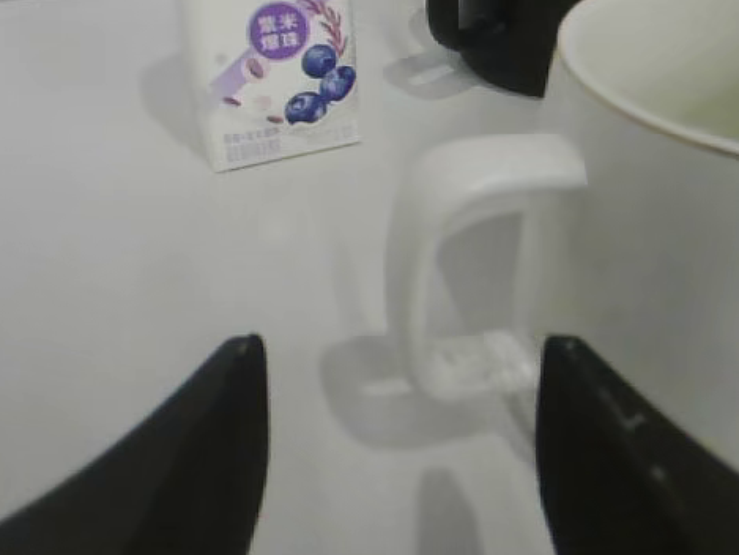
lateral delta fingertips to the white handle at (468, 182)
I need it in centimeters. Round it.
1 to the right
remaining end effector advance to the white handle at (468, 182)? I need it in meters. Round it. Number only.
0.02
